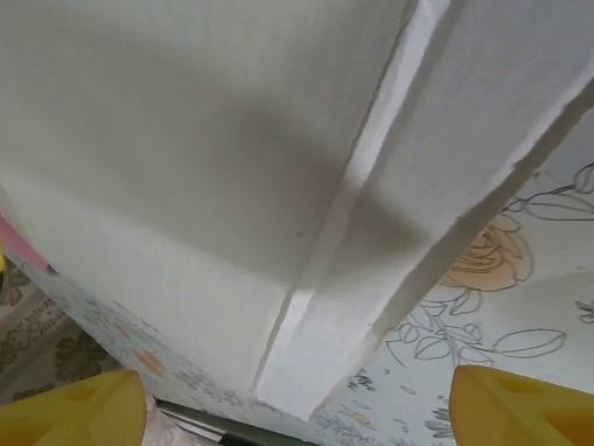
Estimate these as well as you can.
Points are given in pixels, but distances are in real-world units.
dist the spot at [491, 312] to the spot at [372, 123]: 5.7 centimetres.
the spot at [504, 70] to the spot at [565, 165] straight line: 2.1 centimetres.
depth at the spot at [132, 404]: 8.8 centimetres.
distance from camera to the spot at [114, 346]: 48.4 centimetres.
